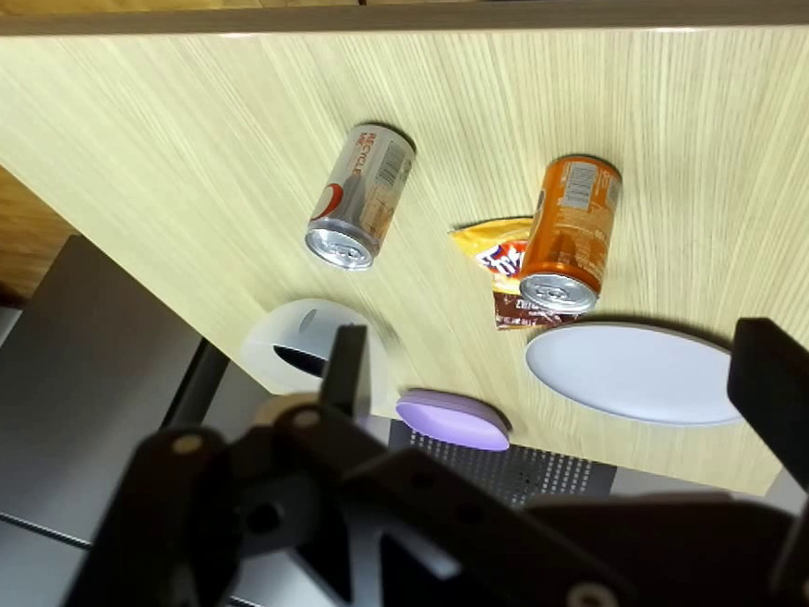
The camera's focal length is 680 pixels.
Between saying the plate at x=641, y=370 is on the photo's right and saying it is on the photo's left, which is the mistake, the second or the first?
The second.
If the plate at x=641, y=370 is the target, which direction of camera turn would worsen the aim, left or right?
Left.
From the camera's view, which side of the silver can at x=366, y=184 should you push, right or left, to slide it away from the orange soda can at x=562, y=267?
Right.
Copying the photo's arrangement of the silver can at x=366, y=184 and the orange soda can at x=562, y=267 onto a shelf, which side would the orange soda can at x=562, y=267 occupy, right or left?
Right.
